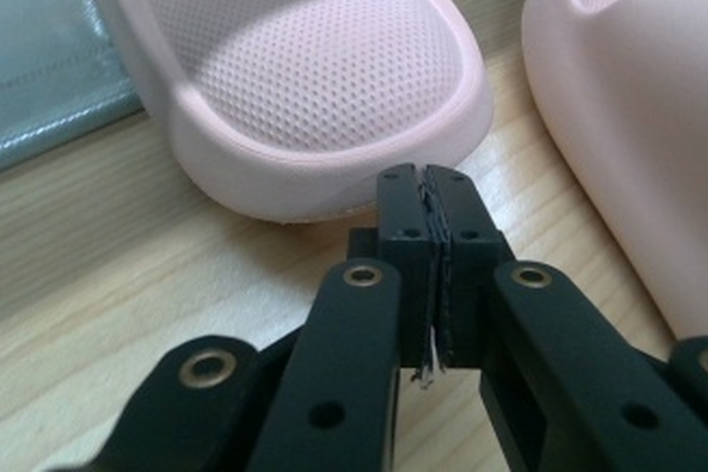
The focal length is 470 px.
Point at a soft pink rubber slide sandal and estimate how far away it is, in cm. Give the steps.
Position in the image: (302, 57)
Edges: (137, 87), (486, 87)
Size in the image = 486 - 137 = 349 px
Physical size ~ 9.2 cm
Depth = focal length * physical size / size in the image = 470 * 9.2 / 349 = 12.4 cm
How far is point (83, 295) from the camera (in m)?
0.125
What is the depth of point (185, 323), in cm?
12.4
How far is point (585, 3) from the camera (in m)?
0.144
